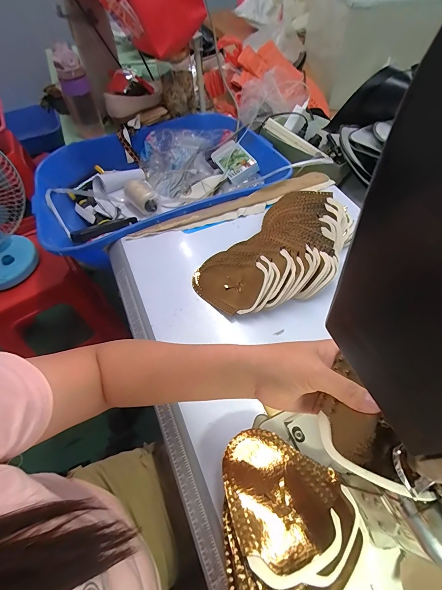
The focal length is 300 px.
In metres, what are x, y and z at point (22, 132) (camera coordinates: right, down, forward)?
(-1.397, -1.142, 2.099)

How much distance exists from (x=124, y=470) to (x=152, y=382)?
0.287m

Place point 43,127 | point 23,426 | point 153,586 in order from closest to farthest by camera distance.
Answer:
point 23,426, point 153,586, point 43,127

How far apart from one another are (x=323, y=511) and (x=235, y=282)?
1.069ft

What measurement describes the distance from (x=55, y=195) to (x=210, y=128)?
0.511 meters

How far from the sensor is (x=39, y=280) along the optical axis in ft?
3.006

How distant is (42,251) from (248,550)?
1.023m

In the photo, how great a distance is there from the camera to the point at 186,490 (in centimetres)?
37.6

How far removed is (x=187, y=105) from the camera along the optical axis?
3.087ft

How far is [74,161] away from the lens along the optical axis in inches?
34.52

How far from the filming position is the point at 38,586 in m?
0.190

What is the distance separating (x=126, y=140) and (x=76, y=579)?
993 millimetres

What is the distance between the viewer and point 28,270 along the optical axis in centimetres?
91.6

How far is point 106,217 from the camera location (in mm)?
842

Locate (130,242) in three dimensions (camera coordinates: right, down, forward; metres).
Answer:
(-0.186, -0.110, 0.618)

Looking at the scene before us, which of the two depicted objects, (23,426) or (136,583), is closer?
(23,426)

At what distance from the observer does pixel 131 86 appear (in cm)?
87.2

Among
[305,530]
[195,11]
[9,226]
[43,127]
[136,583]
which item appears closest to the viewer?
[305,530]

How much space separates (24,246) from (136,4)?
70.8cm

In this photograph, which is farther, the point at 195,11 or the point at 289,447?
the point at 195,11

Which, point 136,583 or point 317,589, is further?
point 136,583

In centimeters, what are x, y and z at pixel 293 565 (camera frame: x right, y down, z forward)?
(6.4, 23.8, 26.3)

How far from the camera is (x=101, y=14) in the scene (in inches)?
31.32
